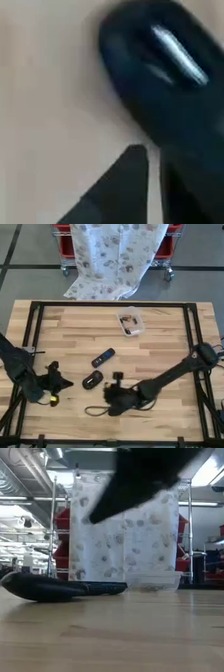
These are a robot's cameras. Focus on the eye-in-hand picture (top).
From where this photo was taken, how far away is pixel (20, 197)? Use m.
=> 0.190 metres or so.
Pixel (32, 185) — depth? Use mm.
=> Roughly 193 millimetres from the viewpoint.
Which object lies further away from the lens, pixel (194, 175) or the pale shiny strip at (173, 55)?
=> the pale shiny strip at (173, 55)
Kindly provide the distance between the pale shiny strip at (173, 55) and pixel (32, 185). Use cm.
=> Approximately 9.2 centimetres.
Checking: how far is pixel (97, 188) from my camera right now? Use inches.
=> It's 3.1 inches away.
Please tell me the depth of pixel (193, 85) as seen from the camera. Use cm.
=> Approximately 20.8 centimetres.
